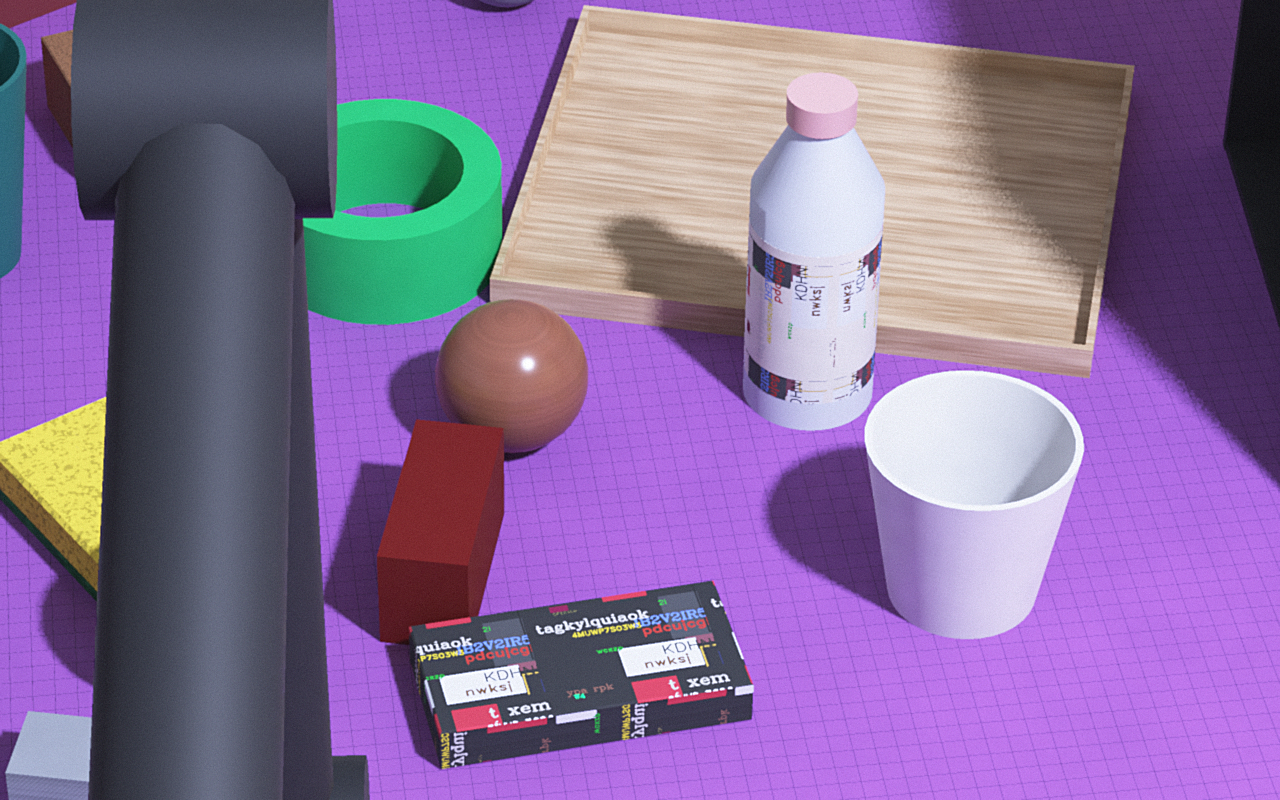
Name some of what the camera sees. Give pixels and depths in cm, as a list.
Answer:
- bottle [813, 264]: 170.3 cm

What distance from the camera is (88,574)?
1.66m

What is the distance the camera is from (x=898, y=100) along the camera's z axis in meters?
1.95

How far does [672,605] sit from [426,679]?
10.9 centimetres

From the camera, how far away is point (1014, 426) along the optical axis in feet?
5.47

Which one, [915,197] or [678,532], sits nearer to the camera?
[678,532]

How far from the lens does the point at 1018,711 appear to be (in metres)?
1.62

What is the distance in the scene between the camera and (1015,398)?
166.1 centimetres

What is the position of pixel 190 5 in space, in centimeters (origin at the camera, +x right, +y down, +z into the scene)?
(-12.6, -11.1, 112.3)

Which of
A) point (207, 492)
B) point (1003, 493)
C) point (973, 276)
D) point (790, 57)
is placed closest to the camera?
point (207, 492)

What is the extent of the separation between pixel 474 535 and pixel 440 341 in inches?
7.65

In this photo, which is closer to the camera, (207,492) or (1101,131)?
(207,492)

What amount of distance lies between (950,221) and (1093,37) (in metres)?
0.18

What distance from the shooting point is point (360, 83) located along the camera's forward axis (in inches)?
77.33

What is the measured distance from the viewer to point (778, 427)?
1.76 metres

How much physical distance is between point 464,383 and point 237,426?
0.64 metres

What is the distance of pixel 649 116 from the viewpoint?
1.94 meters

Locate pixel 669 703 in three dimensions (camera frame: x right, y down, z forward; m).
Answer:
(0.012, 0.122, 1.600)
